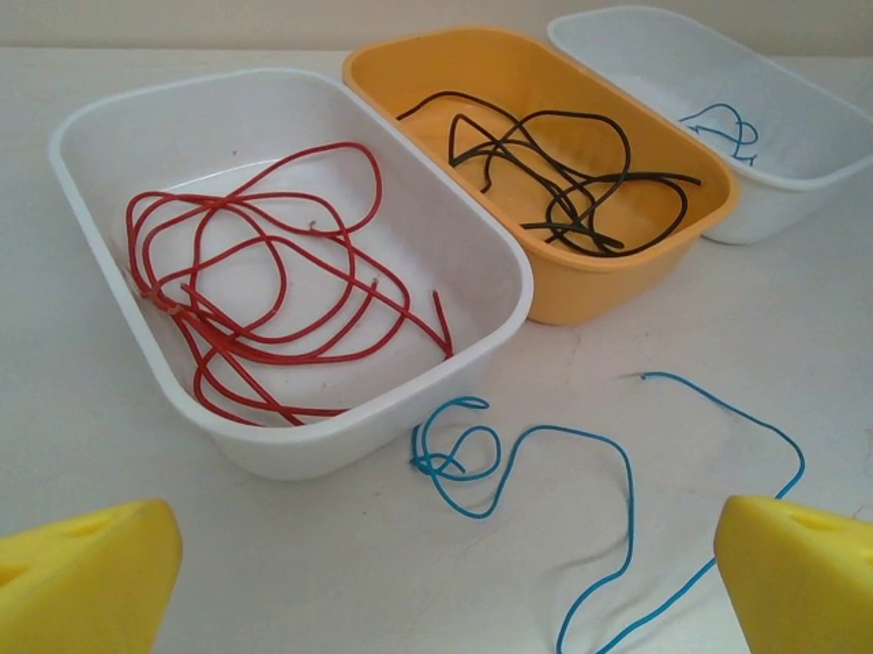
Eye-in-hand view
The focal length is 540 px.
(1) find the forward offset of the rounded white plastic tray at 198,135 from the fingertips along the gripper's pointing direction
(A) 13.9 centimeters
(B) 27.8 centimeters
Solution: (B) 27.8 centimeters
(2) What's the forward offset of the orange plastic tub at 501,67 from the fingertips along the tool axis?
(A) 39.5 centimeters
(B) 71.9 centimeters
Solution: (A) 39.5 centimeters
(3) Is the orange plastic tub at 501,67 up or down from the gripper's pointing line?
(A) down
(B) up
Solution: (B) up
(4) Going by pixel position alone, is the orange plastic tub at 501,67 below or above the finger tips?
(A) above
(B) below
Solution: (A) above
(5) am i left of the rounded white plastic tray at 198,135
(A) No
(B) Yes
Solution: (A) No
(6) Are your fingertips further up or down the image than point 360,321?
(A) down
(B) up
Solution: (A) down
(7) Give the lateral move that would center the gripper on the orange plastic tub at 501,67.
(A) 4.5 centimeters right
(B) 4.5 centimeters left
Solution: (A) 4.5 centimeters right
